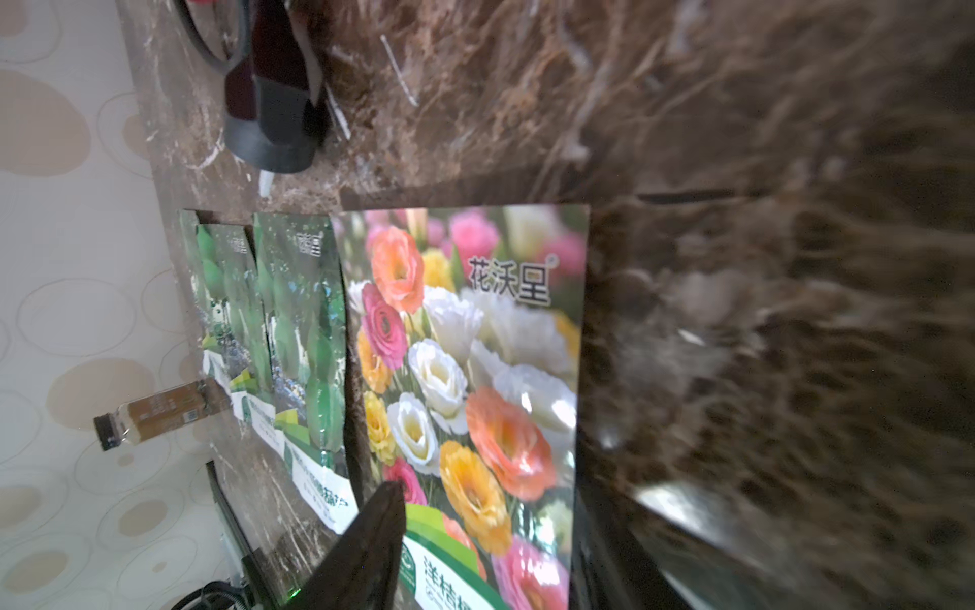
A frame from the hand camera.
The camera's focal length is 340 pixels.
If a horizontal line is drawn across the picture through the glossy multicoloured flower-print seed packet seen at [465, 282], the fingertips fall below it.
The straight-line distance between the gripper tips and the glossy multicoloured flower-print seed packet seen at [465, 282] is 57 millimetres.
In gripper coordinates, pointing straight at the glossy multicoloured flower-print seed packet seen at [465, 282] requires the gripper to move up.
